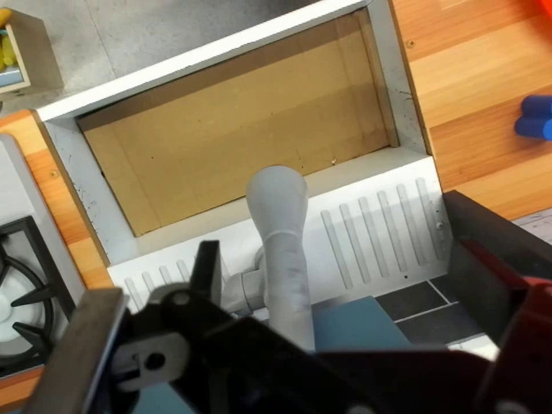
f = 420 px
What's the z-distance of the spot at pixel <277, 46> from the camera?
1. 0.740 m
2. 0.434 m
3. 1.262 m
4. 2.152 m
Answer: 2
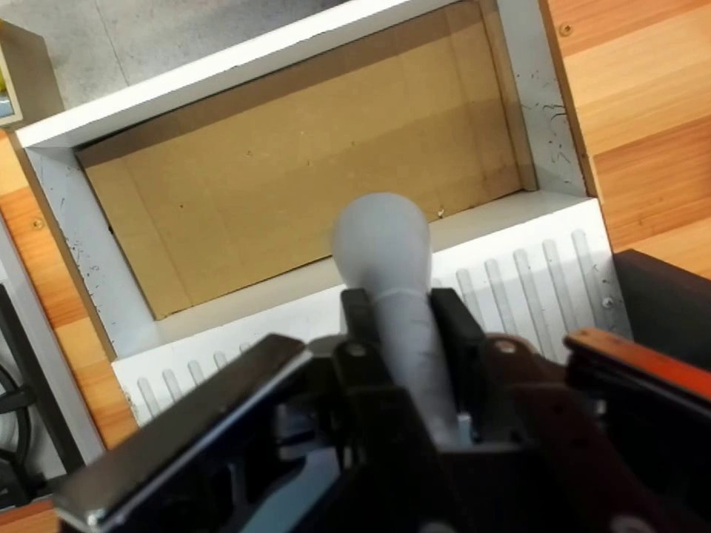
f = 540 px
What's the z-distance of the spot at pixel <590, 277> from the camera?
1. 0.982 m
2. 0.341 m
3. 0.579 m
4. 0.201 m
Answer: 2
